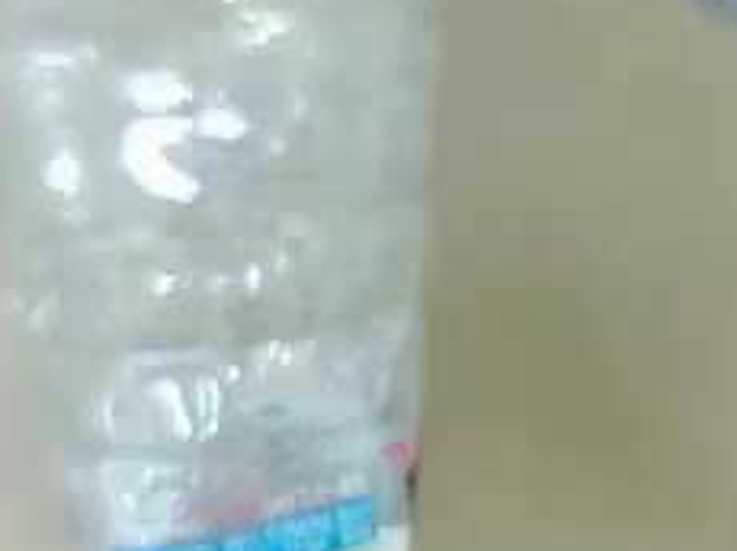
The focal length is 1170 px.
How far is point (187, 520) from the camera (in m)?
0.105
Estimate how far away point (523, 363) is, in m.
0.212
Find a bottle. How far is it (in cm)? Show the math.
Position in the image: (213, 59)
Edges: (10, 207), (423, 183)
Size in pixels = sqrt((423 - 10)^2 + (207 - 183)^2) = 414 px
True size: about 3.8 cm
Distance from the camera = focal length * true size / size in pixels = 1170 * 3.8 / 414 = 10.7 cm
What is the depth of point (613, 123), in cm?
20.2
